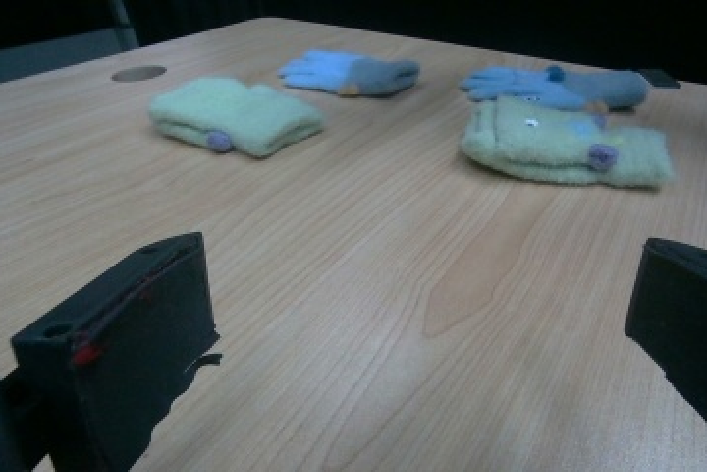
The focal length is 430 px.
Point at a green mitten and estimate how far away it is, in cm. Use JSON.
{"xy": [548, 144], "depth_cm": 23.6}
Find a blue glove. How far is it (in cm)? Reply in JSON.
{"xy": [560, 89], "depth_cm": 32.7}
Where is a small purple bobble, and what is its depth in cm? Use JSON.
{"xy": [603, 154], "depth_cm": 23.1}
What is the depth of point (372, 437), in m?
0.128
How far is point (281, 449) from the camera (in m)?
0.125
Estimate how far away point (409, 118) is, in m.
0.314
